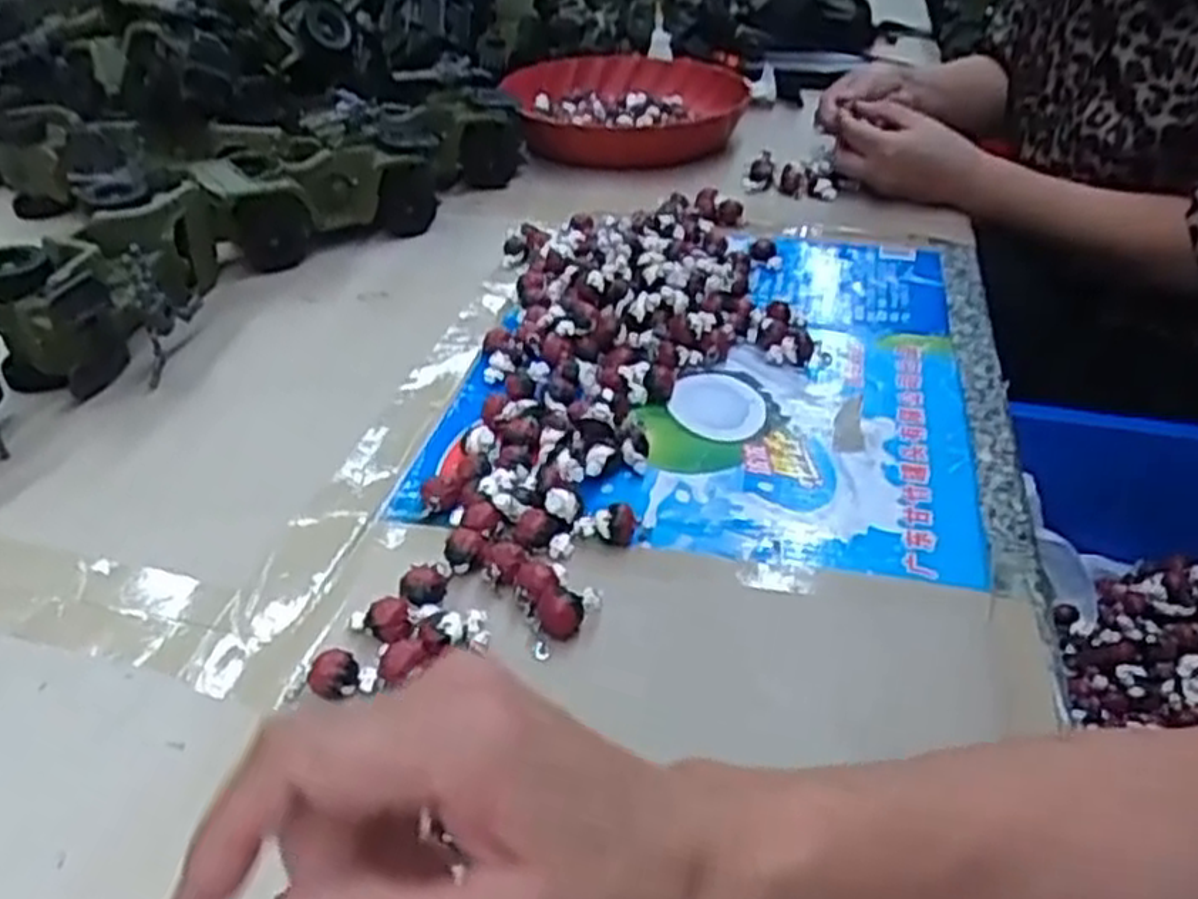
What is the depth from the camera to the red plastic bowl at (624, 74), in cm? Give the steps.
Edge pixels: (503, 90), (749, 90)
Real span across the line of sight ≈ 24.5 cm
Span in the image = 749 - 503 = 246 px
Focal length ≈ 1010 px
Distance from the camera = focal length × real span / span in the image = 1010 × 24.5 / 246 = 100.6 cm
